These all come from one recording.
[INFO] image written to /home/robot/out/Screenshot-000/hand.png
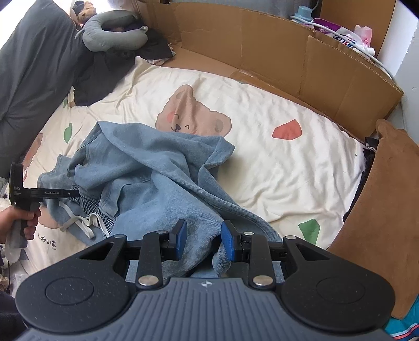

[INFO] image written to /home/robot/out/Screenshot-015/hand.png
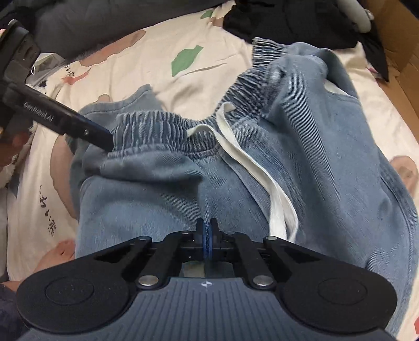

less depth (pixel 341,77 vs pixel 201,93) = Pixel 341,77
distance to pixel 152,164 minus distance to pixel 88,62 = -22 cm
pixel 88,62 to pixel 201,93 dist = 37 cm
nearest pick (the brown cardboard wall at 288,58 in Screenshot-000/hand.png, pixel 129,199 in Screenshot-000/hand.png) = Pixel 129,199 in Screenshot-000/hand.png
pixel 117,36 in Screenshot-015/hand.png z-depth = 38 cm
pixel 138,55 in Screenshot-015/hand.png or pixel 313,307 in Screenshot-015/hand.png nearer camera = Pixel 313,307 in Screenshot-015/hand.png
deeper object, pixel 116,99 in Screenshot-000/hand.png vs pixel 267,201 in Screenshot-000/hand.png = Pixel 116,99 in Screenshot-000/hand.png
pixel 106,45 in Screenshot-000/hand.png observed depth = 49 cm
